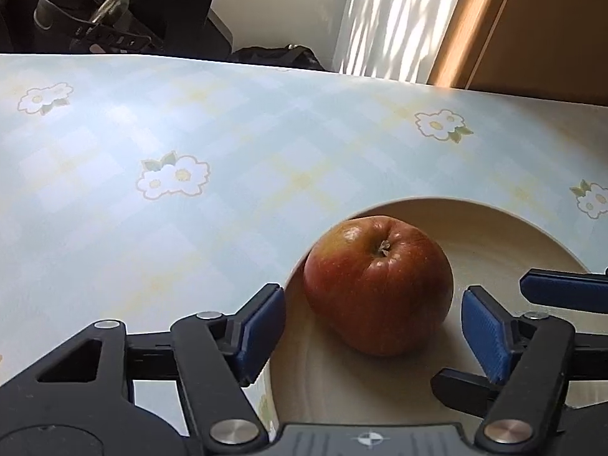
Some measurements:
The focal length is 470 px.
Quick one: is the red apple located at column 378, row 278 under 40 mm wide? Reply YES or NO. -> NO
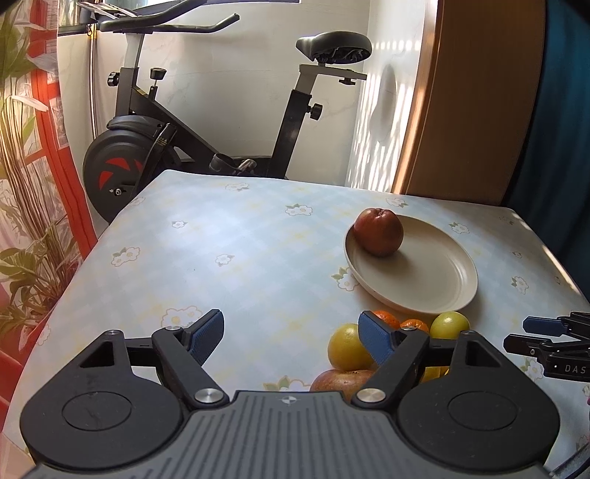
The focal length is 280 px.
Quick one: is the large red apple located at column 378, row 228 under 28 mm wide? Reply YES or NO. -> NO
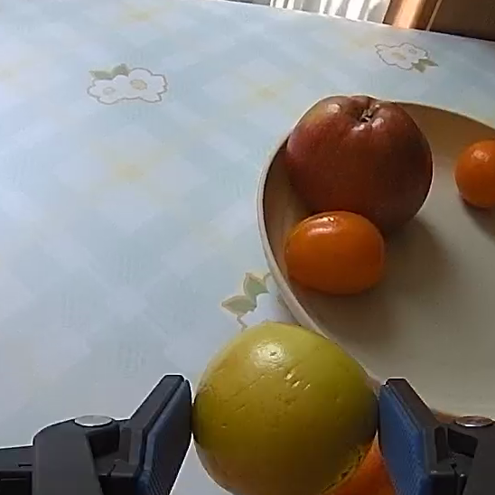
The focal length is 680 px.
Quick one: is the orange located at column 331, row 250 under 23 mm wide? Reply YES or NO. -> NO
